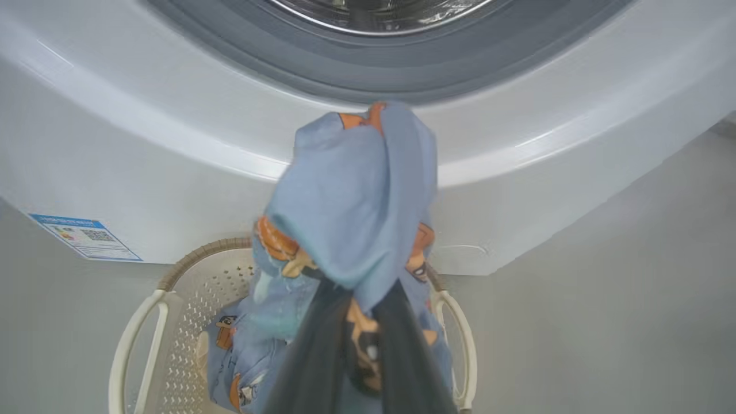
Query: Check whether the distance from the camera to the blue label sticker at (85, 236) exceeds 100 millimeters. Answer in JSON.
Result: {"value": true}
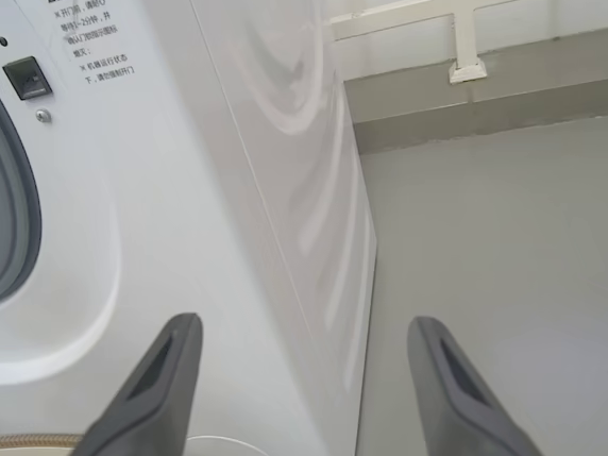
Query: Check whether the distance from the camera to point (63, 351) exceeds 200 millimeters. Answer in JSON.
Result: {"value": true}
